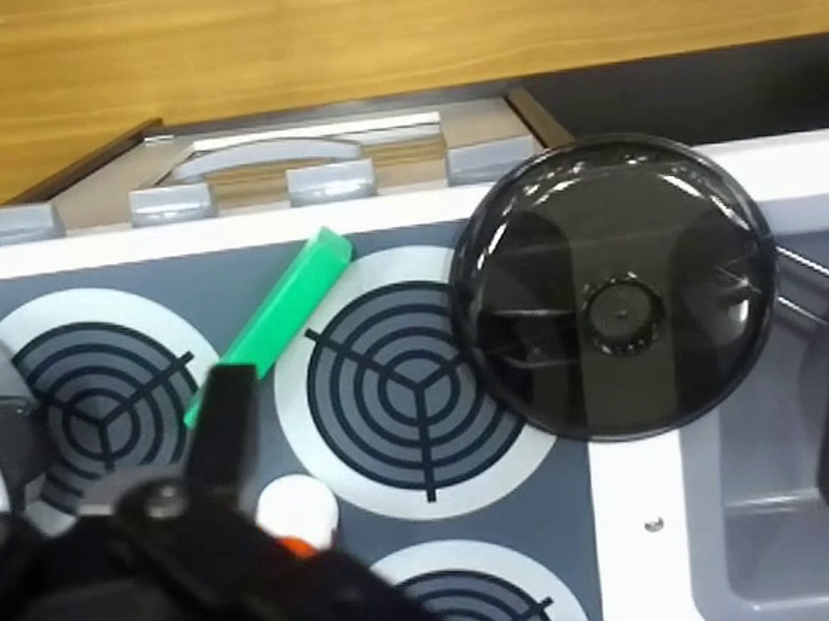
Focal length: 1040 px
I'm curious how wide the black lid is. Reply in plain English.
Maybe 4.7in.
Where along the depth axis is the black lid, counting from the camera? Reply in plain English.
The camera is 15.2in from the black lid.
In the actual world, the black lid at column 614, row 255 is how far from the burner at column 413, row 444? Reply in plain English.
approx 4.5in
